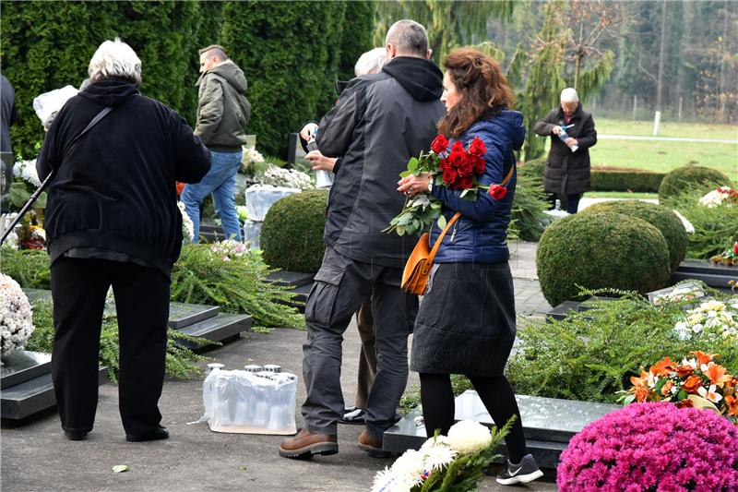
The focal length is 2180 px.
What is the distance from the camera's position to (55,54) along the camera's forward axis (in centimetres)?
2186

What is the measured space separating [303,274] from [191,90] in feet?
28.9

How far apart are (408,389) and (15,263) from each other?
391cm

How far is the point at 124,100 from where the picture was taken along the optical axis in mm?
9625

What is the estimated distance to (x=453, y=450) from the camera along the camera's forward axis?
6422 mm

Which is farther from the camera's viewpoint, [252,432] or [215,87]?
[215,87]

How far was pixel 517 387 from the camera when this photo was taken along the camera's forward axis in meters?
11.4

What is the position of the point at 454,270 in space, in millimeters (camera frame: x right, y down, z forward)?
(332, 97, 8461)

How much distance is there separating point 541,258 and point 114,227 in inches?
355

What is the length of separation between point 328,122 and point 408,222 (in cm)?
152

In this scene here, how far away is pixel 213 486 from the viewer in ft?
28.8

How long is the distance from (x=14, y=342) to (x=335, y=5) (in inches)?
904

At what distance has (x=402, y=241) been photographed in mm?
10055

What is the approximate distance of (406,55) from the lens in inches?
400

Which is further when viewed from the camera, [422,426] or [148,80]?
[148,80]

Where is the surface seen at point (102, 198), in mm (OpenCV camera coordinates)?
(-1159, -205, 9469)

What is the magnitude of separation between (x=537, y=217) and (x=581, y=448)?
893 inches

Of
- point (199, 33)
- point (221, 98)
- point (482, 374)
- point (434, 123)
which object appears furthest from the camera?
point (199, 33)

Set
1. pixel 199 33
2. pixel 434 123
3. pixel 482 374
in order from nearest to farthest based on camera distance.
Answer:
1. pixel 482 374
2. pixel 434 123
3. pixel 199 33

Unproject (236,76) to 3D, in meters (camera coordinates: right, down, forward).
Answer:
(-1.30, -1.67, 21.39)

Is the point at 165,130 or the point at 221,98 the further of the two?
the point at 221,98

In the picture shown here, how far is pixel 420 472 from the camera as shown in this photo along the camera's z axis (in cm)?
634

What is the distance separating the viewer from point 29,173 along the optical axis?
61.0 ft
